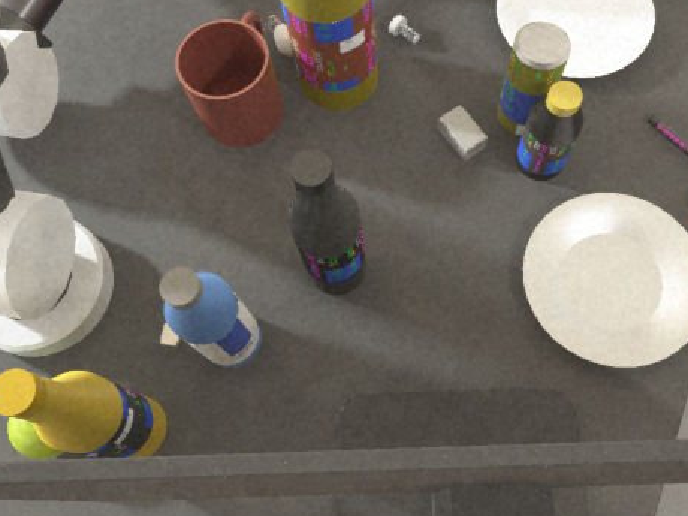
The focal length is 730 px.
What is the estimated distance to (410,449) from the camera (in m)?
0.258

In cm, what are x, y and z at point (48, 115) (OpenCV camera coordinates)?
(-31.0, -15.0, 77.9)

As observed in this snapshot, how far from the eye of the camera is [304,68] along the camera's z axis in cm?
74.0

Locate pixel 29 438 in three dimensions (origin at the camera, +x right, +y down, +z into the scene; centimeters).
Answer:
(-27.2, 15.6, 65.5)

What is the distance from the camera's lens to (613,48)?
78.8 centimetres

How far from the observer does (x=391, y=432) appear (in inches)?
26.57

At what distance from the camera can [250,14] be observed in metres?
0.744

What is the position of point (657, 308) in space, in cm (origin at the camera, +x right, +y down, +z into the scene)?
(30.5, 4.9, 69.7)

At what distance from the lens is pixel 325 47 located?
2.250 feet

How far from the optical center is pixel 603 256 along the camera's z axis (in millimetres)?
718

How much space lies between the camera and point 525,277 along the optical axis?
0.704 meters

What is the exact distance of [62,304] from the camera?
712 mm
